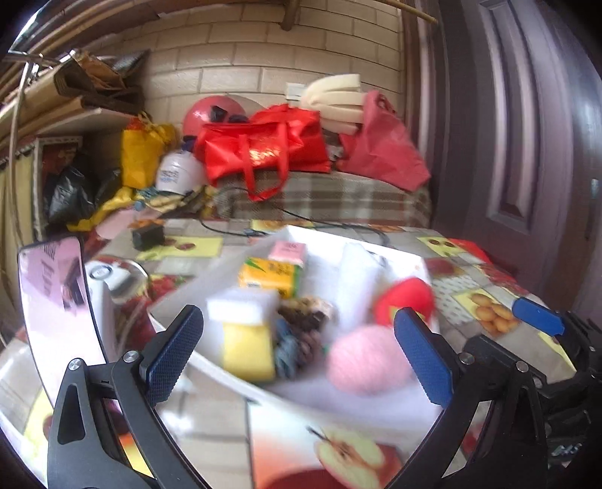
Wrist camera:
Along the viewing direction, how far away is the spot at (388,175), in centimeters? Number only.
Answer:
66.6
Depth estimate for the spot at (280,263), please. Give it in centimeters. Number only.
Answer:
30.2
For this photo, is the spot at (306,309) or the spot at (323,290) closer to the camera?
Answer:
spot at (306,309)
How much distance lies between the spot at (280,263) and the spot at (323,308), point to point, in centimeters? Number only.
Answer:
9.3
which is nearer, the spot at (323,308) or the spot at (416,263)
Answer:
spot at (323,308)
How long would a straight line from the spot at (306,309) to the spot at (434,125) be, in centimeters? Number only.
Answer:
86.7
how far away is the spot at (434,125) from the camera in this shot
Give it in centimeters. Number only.
Answer:
68.7
How much distance lies between the spot at (388,175) and the spot at (416,263), point to point, in centimeters? Number only.
Answer:
42.3
